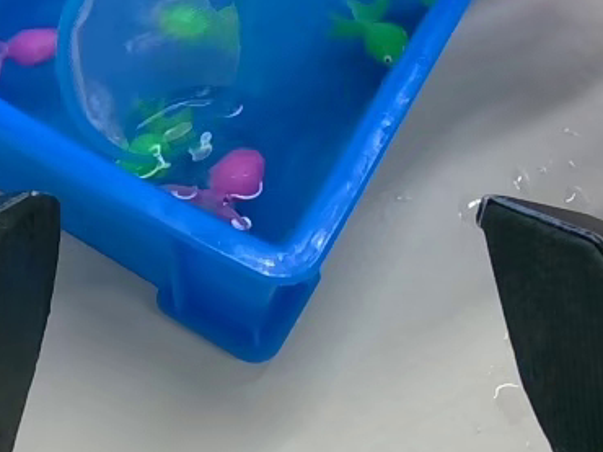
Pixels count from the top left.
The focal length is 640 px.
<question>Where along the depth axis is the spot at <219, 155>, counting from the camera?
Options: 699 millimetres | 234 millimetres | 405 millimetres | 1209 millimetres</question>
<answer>234 millimetres</answer>
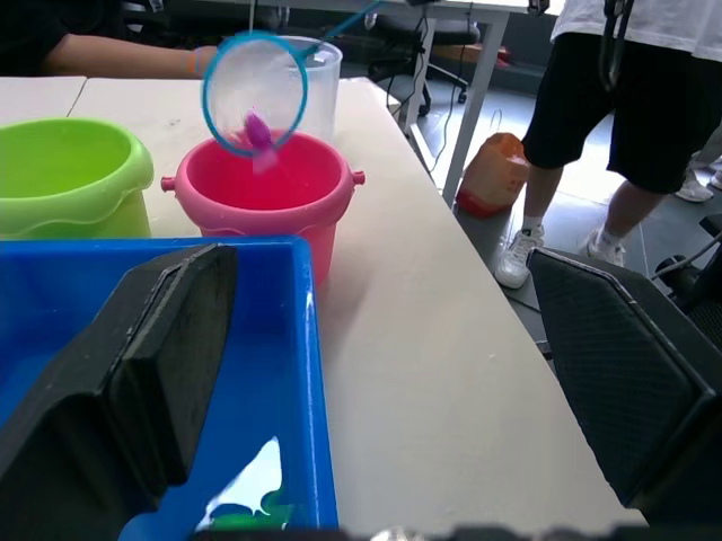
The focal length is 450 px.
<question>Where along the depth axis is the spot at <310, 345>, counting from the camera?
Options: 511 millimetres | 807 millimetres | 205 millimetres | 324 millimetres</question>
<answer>205 millimetres</answer>
